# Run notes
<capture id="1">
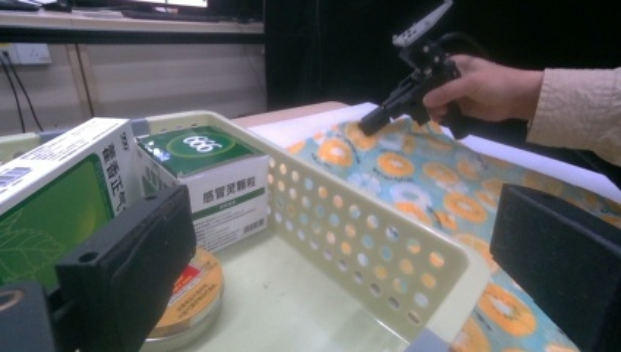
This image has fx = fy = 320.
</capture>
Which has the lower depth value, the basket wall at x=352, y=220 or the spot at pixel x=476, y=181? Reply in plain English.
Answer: Pretty sure it's the basket wall at x=352, y=220.
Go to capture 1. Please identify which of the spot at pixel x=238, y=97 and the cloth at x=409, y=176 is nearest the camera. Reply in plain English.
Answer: The cloth at x=409, y=176 is nearer.
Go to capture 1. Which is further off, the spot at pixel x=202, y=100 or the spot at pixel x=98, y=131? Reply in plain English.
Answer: The spot at pixel x=202, y=100, it's more distant.
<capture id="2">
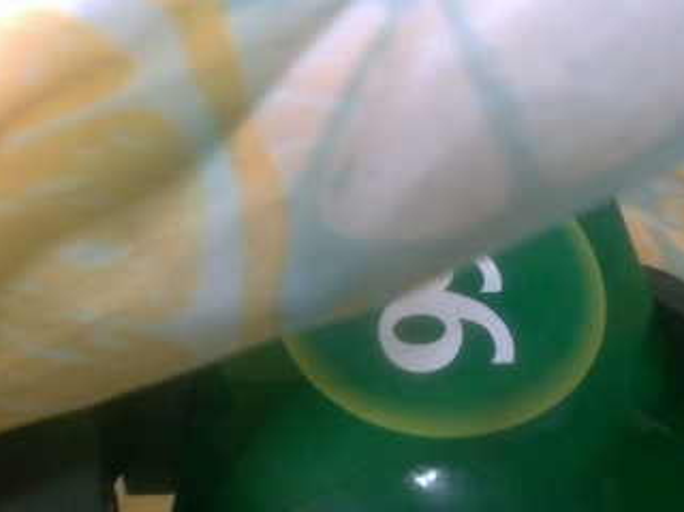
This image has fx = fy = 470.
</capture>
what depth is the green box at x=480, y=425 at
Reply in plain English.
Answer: That's 0.064 m.
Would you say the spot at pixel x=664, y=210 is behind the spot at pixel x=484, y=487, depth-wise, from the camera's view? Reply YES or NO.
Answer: YES
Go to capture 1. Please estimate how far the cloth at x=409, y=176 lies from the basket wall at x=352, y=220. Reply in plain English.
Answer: Just about 0.215 m.
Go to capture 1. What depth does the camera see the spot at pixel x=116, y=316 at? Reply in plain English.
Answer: 0.059 m.
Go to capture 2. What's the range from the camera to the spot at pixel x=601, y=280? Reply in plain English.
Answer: It's 0.072 m away.
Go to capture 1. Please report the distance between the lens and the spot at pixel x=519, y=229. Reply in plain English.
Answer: The camera is 0.082 m from the spot at pixel x=519, y=229.
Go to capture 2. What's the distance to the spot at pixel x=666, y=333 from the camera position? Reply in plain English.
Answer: Somewhere near 0.069 m.
